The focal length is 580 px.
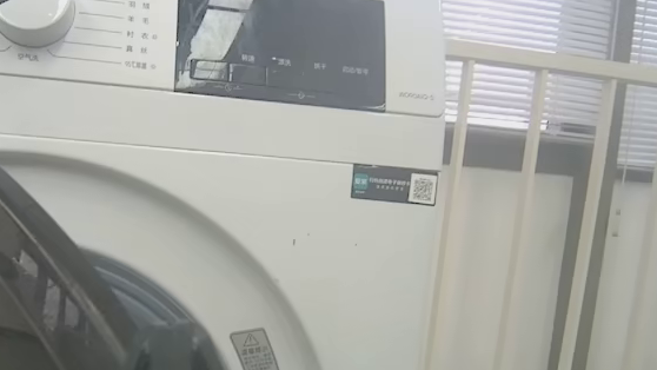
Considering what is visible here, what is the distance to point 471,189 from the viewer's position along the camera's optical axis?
4.440 ft

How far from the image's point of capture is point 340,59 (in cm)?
40.9

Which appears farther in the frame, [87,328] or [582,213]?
[582,213]

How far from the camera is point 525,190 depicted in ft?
4.51

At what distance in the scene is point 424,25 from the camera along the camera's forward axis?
43.7 cm

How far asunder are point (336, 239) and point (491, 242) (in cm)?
103.2

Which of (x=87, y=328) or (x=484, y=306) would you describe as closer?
(x=87, y=328)

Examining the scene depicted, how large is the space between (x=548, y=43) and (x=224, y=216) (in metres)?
1.19

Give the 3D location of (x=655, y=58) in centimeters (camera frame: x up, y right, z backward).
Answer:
(26.9, 69.4, -147.6)

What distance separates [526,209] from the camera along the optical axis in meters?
1.38

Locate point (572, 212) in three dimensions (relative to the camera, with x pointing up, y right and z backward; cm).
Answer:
(-6.7, 52.3, -143.4)

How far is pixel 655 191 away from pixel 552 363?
434 mm

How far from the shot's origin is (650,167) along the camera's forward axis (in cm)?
145.4

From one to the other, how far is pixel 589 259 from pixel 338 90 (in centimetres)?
117.0

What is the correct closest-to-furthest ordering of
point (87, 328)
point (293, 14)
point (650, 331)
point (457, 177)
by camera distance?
point (87, 328)
point (293, 14)
point (457, 177)
point (650, 331)

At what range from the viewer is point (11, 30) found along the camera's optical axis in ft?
1.04

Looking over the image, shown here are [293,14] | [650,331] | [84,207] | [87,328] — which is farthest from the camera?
[650,331]

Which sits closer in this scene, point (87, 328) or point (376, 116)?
point (87, 328)

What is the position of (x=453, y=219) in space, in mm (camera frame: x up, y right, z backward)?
(-78, 257, -1327)

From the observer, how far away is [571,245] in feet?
4.70

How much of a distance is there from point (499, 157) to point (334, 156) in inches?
40.45

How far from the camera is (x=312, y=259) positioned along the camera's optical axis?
39.8 centimetres

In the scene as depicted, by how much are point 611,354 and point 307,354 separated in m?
1.28
